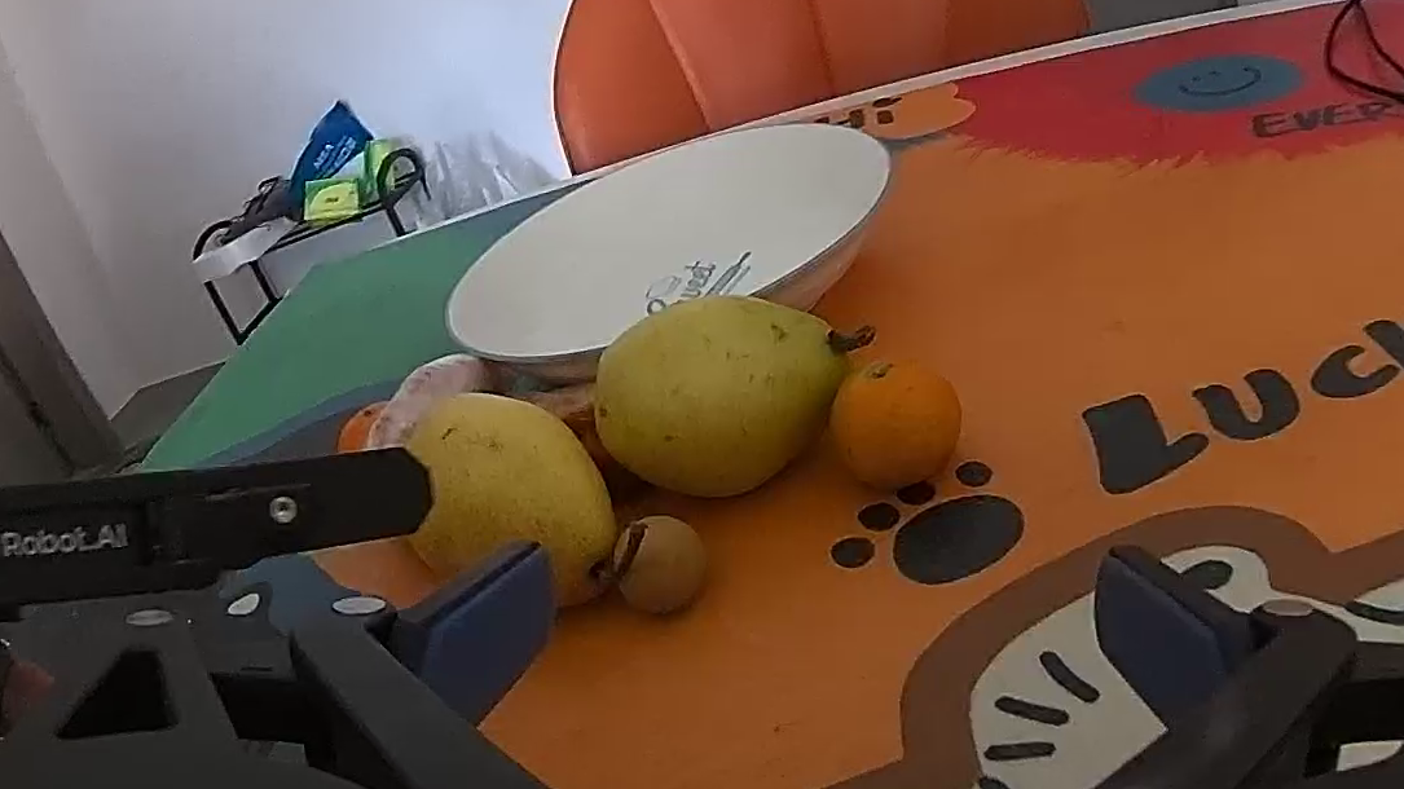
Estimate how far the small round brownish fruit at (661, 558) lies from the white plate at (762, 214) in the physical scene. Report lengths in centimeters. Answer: about 23.2 centimeters
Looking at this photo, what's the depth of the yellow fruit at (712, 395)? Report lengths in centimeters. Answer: about 27.1 centimeters
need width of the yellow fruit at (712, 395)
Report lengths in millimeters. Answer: about 70 millimeters
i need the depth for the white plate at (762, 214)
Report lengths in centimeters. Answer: about 45.5 centimeters
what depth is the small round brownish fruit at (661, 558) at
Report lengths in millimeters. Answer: about 255 millimeters
